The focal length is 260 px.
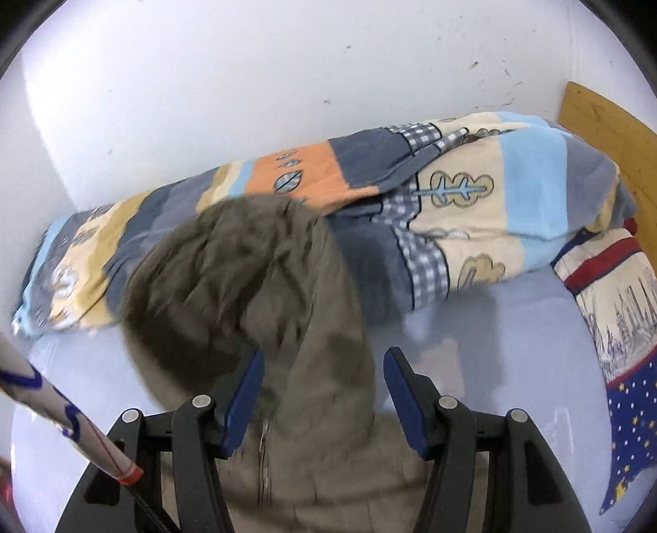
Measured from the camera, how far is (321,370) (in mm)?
220

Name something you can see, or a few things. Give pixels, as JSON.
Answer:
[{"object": "starry navy cloth", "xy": [632, 430]}, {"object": "wooden headboard", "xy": [607, 122]}]

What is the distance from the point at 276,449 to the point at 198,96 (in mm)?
798

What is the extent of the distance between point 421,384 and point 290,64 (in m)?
0.704

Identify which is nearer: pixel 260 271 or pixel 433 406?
pixel 433 406

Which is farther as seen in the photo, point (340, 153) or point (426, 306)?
point (340, 153)

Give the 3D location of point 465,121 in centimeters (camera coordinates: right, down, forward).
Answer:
(26.2, -28.3, 38.4)

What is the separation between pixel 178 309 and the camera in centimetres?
24.2

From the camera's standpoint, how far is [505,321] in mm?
344

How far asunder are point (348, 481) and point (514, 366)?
0.288 metres

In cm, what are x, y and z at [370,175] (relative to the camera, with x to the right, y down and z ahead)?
(7.0, -15.3, 40.8)

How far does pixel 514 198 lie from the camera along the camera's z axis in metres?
0.309

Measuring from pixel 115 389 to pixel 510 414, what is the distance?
57.7 centimetres

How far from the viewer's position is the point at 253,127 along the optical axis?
61.6 cm

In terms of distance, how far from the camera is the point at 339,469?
224mm

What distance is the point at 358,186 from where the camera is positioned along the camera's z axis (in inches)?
15.99

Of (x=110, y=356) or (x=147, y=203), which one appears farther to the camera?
(x=147, y=203)

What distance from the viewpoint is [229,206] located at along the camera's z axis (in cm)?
21.8
